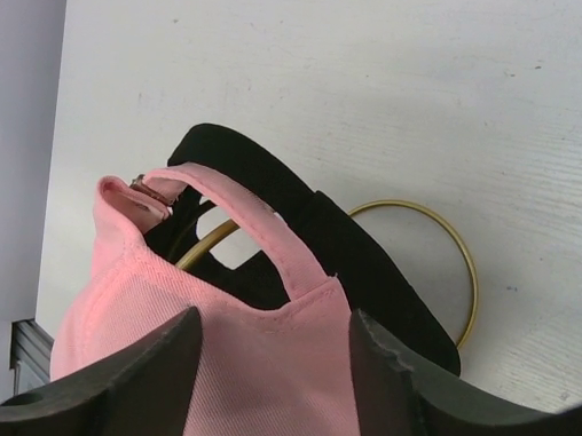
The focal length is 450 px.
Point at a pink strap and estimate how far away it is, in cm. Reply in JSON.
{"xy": [301, 272], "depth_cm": 16.0}
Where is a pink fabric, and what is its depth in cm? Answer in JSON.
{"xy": [272, 434], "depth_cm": 16.0}
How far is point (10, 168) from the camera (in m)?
0.714
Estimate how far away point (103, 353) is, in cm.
16.2
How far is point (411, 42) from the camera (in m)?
0.341
